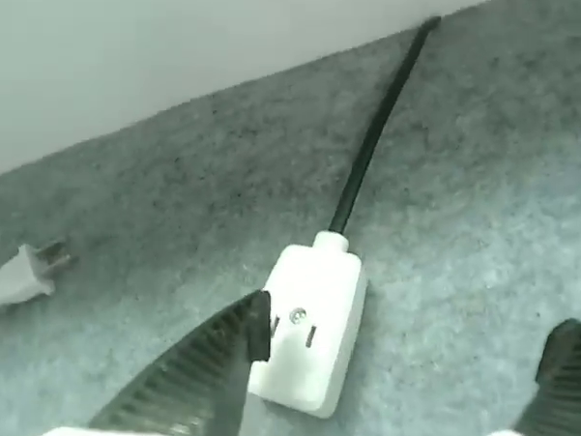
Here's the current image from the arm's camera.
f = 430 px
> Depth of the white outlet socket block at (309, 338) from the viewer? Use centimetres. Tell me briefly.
Approximately 12.7 centimeters.
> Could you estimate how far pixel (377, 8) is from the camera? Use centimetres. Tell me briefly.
About 20.4 centimeters.
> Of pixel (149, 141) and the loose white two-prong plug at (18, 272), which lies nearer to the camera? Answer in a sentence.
The nearer one is the loose white two-prong plug at (18, 272).
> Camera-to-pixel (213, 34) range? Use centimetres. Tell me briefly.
Approximately 20.4 centimeters.
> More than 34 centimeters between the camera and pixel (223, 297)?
No
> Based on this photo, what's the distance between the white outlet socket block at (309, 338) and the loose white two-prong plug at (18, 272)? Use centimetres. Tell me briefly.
Close to 13.3 centimeters.
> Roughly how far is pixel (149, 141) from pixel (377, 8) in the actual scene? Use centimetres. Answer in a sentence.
I'd say 12.6 centimeters.
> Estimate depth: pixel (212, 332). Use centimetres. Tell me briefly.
About 10.3 centimeters from the camera.
